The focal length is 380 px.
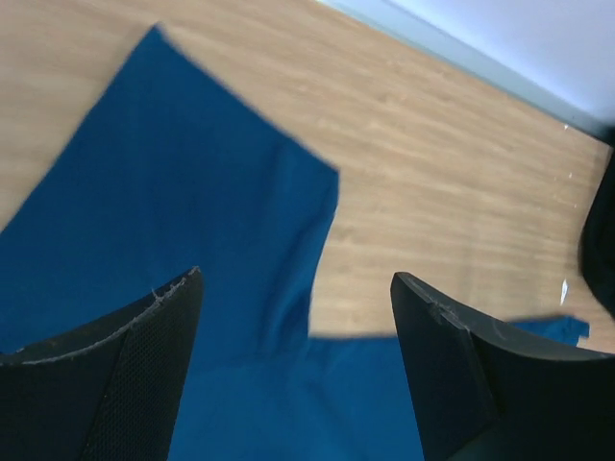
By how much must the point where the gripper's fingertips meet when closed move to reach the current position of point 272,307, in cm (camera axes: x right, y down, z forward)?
(-2.1, 3.3, 10.9)

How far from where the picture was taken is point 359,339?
295mm

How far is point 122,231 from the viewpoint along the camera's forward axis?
0.213 meters

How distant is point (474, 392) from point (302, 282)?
192mm

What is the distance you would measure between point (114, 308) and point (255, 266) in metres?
0.086

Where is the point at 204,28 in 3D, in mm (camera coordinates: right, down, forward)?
(-64, -126, 231)

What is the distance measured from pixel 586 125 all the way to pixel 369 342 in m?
0.394

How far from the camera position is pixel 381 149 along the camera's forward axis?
0.299 m

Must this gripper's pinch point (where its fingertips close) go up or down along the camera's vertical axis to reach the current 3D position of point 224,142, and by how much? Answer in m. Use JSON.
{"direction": "up", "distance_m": 0.075}

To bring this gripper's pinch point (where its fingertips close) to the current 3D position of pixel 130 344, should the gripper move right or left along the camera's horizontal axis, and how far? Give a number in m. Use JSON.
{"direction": "left", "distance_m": 0.037}

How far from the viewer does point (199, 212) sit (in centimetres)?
23.3

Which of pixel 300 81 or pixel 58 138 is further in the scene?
pixel 300 81

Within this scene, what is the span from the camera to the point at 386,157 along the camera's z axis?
30.2 centimetres

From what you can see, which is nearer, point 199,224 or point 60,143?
point 60,143

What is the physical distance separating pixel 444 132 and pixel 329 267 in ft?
0.536

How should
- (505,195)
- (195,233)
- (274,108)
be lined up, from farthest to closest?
(505,195) → (274,108) → (195,233)

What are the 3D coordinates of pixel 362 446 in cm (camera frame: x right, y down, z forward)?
(4.3, 17.1, 29.9)

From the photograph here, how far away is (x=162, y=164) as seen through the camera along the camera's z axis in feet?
0.728

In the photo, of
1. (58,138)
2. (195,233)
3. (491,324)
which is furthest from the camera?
(195,233)

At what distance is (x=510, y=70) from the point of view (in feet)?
1.220

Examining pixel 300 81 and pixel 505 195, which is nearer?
pixel 300 81

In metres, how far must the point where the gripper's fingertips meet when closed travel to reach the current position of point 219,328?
0.115

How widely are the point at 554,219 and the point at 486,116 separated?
156 millimetres

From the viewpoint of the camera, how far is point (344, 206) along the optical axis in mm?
284

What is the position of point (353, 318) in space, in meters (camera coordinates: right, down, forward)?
(0.035, 0.066, 0.292)

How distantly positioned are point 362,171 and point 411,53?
11.2 cm

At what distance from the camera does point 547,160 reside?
0.407m
